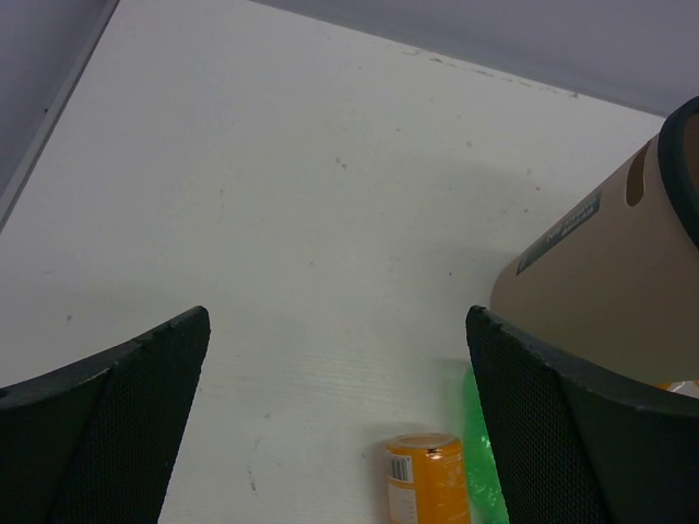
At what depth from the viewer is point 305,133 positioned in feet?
1.67

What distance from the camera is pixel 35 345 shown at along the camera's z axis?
354mm

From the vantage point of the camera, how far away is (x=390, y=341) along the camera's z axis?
42.7 centimetres

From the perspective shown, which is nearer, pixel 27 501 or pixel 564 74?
pixel 27 501

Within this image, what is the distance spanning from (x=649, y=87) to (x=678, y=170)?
0.58 metres

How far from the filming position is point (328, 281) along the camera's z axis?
1.434 feet

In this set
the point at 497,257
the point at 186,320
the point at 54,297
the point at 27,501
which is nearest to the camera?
the point at 27,501

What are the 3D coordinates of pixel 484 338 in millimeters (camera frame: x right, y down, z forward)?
(36, 21, 121)

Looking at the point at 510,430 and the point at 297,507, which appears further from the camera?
the point at 297,507

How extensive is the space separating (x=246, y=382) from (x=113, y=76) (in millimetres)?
379

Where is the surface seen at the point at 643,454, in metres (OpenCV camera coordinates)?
(0.035, 0.023, 0.051)

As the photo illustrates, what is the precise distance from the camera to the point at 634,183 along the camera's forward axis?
0.928 ft

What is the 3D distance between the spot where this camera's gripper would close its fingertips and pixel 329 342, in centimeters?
26.9

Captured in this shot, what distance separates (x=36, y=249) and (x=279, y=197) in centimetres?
23.1

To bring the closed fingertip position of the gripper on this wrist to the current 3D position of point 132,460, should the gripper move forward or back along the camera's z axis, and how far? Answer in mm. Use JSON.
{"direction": "back", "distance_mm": 43}

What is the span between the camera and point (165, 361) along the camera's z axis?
0.408ft

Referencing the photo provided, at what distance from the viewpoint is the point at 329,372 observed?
1.313ft

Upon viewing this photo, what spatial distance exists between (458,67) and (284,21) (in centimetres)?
25.6

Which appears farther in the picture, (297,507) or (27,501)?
(297,507)

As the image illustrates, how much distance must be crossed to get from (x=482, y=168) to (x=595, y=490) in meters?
0.53

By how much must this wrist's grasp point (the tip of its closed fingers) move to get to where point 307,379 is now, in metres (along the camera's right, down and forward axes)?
(-0.037, 0.081, 0.245)

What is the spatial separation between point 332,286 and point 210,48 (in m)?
0.35

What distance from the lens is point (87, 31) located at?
509mm

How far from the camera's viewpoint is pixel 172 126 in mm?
470

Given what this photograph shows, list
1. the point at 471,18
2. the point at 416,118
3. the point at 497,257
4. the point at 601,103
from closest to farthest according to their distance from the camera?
the point at 497,257 < the point at 416,118 < the point at 471,18 < the point at 601,103

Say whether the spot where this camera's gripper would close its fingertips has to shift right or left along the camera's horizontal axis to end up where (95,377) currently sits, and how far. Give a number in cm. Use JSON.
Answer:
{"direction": "left", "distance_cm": 5.2}

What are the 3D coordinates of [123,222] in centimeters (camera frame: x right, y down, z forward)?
(-22.8, -4.2, 41.4)
